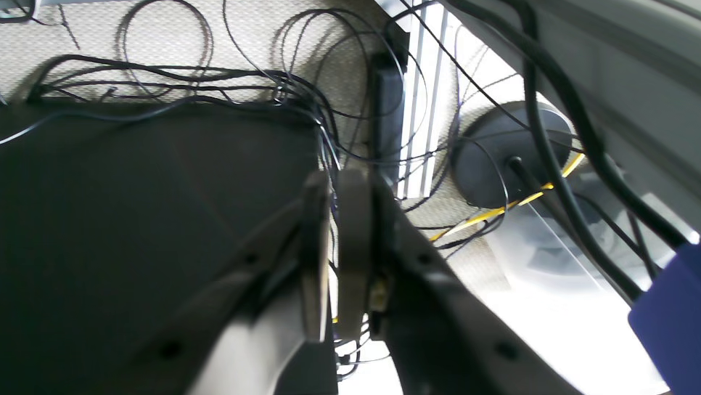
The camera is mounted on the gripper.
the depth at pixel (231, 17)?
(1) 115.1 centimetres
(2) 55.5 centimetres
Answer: (2) 55.5 centimetres
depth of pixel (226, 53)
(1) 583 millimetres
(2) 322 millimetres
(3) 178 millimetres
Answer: (1) 583 millimetres
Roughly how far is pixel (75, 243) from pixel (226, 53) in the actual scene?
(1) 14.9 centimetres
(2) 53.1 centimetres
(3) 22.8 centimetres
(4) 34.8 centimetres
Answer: (4) 34.8 centimetres
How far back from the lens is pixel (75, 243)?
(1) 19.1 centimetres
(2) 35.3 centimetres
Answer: (2) 35.3 centimetres
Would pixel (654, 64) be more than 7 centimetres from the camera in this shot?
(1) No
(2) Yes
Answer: (2) Yes
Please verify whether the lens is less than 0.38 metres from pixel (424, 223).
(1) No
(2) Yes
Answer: (1) No
